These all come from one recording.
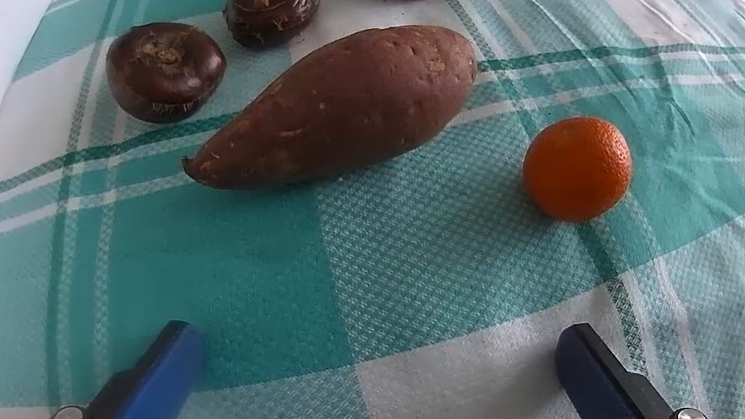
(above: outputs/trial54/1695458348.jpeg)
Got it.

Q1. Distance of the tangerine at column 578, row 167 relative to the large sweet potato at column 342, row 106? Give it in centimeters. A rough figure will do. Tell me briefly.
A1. 7 centimeters

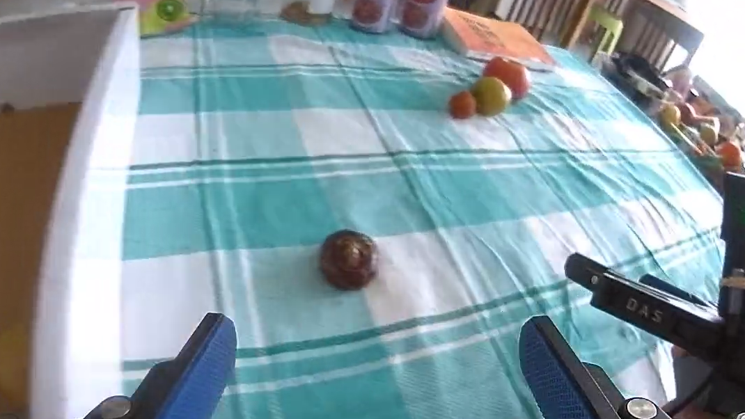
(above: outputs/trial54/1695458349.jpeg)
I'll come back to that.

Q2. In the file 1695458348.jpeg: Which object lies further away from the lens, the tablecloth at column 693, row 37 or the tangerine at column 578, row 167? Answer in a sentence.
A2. The tablecloth, it's more distant.

